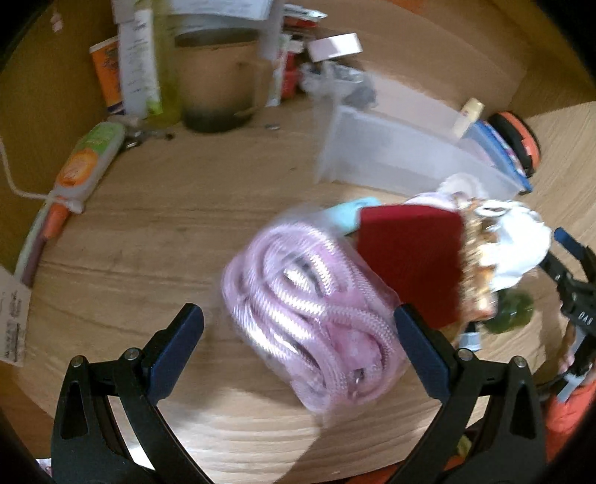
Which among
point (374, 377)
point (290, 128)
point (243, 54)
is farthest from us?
point (290, 128)

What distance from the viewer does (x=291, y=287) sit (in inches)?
4.44

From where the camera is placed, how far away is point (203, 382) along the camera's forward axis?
103 mm

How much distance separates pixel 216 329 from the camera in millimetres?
122

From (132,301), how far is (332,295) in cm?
12.7

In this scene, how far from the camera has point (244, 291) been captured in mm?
116

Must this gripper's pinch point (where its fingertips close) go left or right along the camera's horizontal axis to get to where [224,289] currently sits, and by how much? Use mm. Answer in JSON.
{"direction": "left", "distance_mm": 40}

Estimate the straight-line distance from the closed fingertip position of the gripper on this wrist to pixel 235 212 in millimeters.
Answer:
83

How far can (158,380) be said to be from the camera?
0.057 metres

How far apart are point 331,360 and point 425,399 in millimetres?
91

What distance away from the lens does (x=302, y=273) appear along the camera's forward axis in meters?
0.117

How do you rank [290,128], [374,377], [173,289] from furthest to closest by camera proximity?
[290,128] → [173,289] → [374,377]

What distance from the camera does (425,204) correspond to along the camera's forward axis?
12.1 cm

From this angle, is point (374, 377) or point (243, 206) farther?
point (243, 206)

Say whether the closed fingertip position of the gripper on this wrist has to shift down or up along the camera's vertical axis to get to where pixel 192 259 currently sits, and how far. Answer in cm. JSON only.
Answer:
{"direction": "up", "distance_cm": 2.3}

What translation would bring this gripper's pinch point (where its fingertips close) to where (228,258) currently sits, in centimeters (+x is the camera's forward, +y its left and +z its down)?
(1.8, 4.6, -2.3)

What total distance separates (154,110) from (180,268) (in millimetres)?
203

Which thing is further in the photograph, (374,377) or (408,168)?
(408,168)

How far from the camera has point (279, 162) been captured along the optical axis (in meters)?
0.207

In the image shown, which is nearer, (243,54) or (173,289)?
(173,289)

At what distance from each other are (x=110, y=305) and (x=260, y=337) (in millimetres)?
109

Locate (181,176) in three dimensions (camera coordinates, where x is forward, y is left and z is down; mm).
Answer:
(181, 104, -58)

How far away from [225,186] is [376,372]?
0.171 meters

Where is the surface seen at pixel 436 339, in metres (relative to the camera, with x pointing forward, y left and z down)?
(0.071, -0.053, 0.038)

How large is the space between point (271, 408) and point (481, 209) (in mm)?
167

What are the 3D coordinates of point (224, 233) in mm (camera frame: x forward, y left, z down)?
(158, 53, -6)

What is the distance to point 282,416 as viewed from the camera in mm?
100
